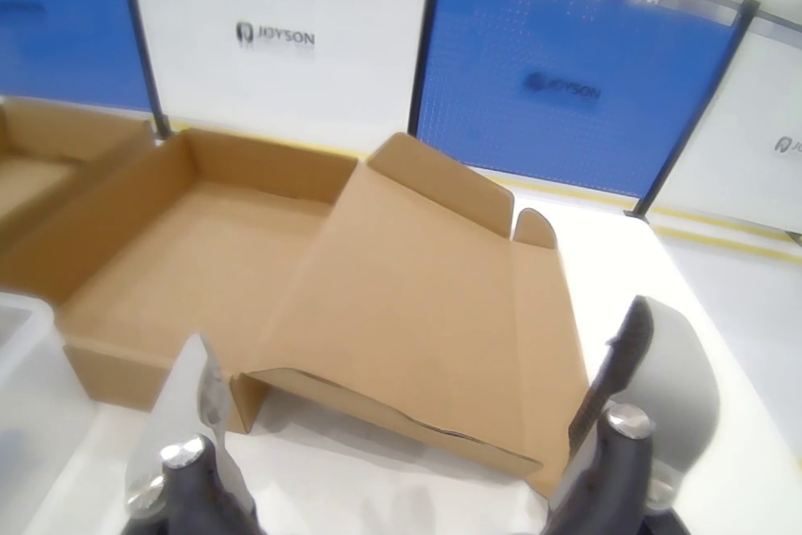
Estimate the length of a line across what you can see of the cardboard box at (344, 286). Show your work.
Actual size ≈ 48.9 cm
Edges: (44, 223), (577, 336)
Size in pixels = √((577 - 44)² + (336 - 223)²) = 545 px
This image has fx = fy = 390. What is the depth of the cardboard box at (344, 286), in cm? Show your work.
Depth = focal length × actual size / size in pixels = 390 × 48.9 / 545 = 35.0 cm
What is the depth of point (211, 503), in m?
0.07
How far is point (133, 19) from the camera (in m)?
1.95
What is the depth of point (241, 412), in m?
0.26
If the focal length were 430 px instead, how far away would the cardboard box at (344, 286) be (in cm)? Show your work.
Depth = focal length × actual size / size in pixels = 430 × 48.9 / 545 = 38.6 cm
